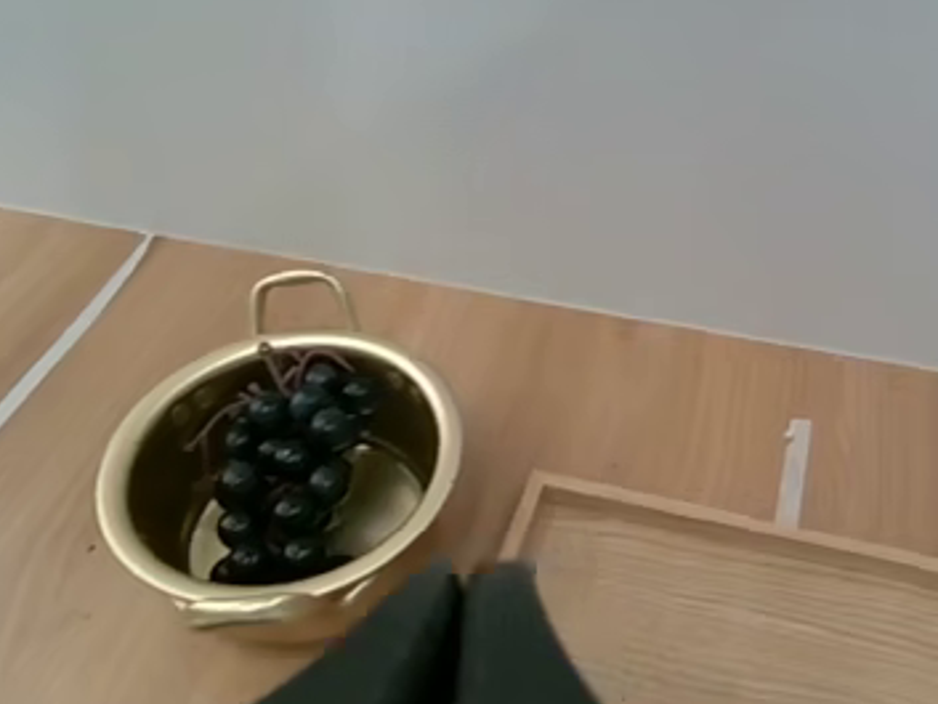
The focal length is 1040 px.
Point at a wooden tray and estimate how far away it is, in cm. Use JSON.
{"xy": [859, 697], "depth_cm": 45.4}
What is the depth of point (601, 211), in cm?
59.5
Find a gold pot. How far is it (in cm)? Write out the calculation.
Pixel: (158, 511)
Endpoints: (166, 596), (408, 353)
Span in the image = sqrt((408 - 166)^2 + (596 - 353)^2) = 343 px
True span ≈ 16.2 cm
Depth = focal length * true span / span in the image = 1040 * 16.2 / 343 = 49.1 cm
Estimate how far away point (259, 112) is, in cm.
61.2
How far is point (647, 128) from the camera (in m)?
0.55
